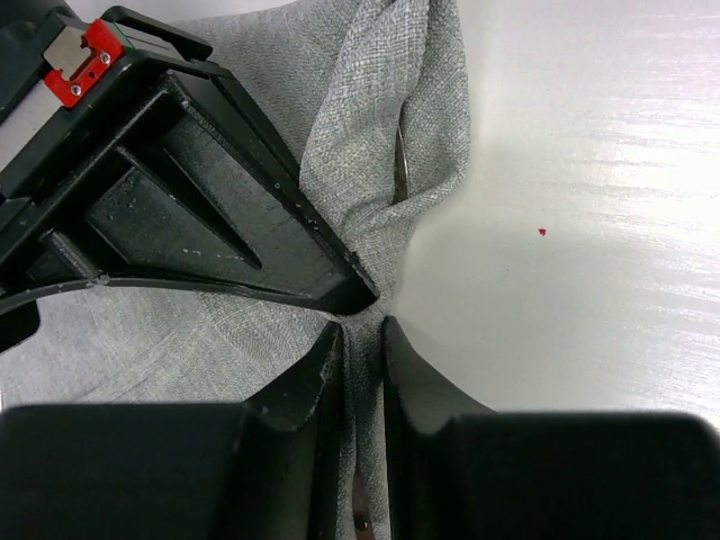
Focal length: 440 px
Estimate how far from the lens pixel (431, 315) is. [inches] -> 5.8 inches
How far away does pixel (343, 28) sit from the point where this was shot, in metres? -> 0.151 metres
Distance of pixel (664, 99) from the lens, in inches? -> 4.5 inches
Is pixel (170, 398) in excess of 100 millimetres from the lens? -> yes
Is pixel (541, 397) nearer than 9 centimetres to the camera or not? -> no
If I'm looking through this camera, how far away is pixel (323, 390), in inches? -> 3.4 inches
